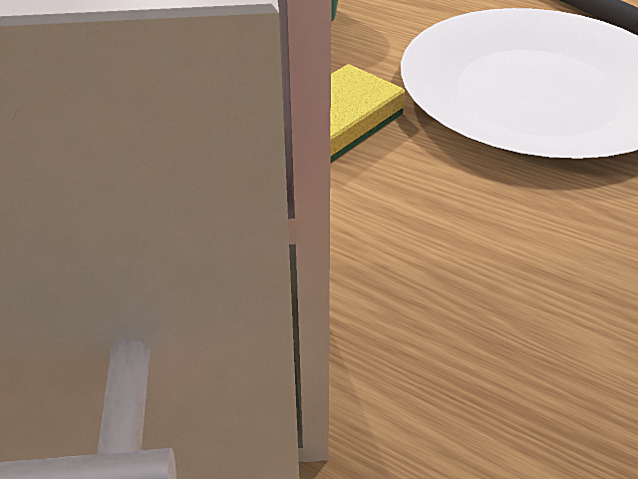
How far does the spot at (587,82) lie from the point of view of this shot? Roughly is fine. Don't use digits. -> Seven hundred ten millimetres.
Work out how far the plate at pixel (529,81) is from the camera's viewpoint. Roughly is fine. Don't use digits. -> Seven hundred twelve millimetres.
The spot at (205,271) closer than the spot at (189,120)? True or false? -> False.
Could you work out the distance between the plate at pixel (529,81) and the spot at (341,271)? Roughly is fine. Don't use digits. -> Three hundred four millimetres.
